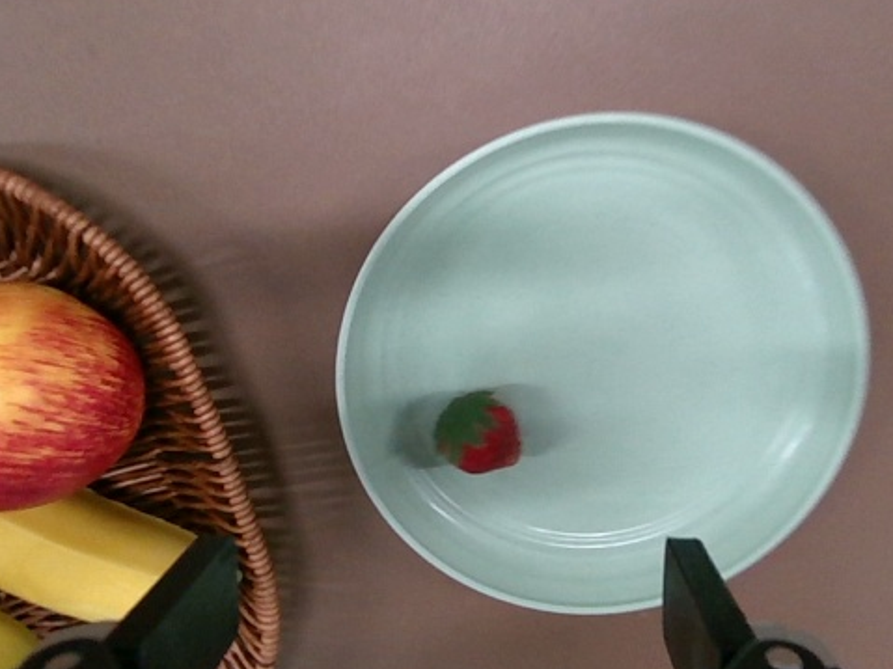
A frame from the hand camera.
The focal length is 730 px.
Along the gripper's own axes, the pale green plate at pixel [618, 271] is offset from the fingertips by fifty-seven millimetres to the right, fifty-five millimetres up and one hundred twenty-three millimetres forward.
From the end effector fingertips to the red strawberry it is one hundred five millimetres.
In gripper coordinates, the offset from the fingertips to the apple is one hundred thirty-two millimetres to the left, twenty-eight millimetres up and fifty millimetres forward.
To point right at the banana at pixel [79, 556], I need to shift one hundred thirty-eight millimetres to the left and forty-three millimetres down.
